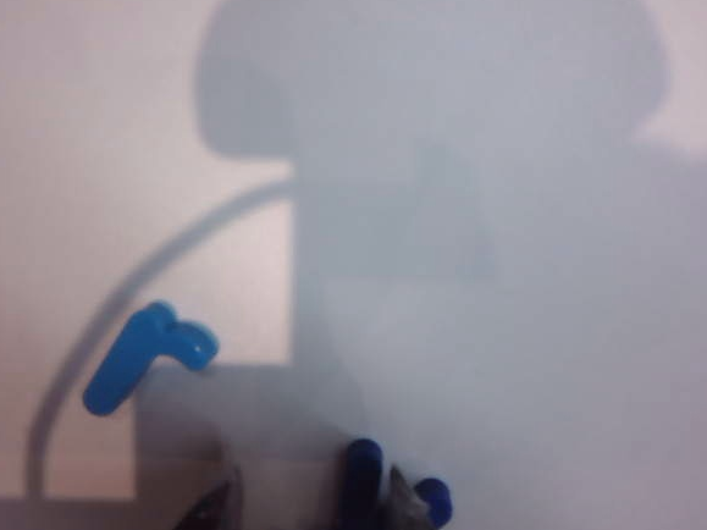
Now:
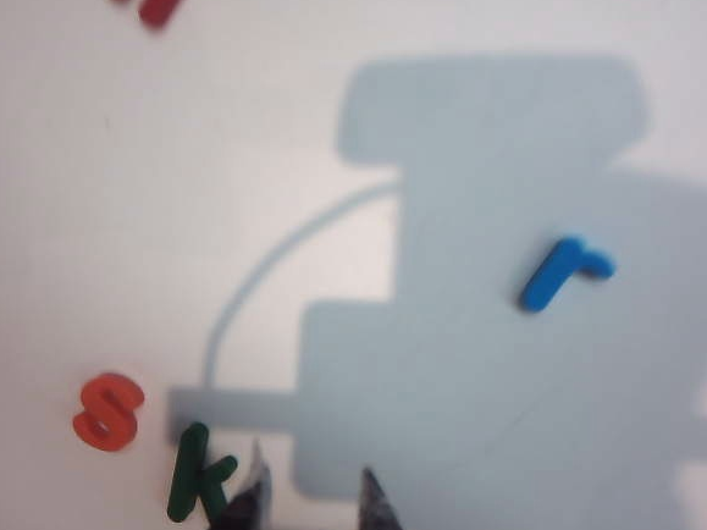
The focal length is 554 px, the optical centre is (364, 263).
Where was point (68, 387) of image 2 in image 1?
out of view
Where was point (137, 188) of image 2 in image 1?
out of view
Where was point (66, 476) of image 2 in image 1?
out of view
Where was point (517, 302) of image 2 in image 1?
[86, 399]
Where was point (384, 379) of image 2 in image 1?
out of view
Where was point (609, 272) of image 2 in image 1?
[197, 366]
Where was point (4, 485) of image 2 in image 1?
out of view
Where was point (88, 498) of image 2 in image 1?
out of view
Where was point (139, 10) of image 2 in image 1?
out of view
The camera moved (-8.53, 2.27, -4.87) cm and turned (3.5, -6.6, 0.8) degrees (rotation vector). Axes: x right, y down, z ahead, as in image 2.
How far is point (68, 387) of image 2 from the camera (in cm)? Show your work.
In image 1: out of view, so can't triangulate
Depth ≈ 18.4 cm
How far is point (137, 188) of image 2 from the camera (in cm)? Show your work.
In image 1: out of view, so can't triangulate
Depth ≈ 17.2 cm
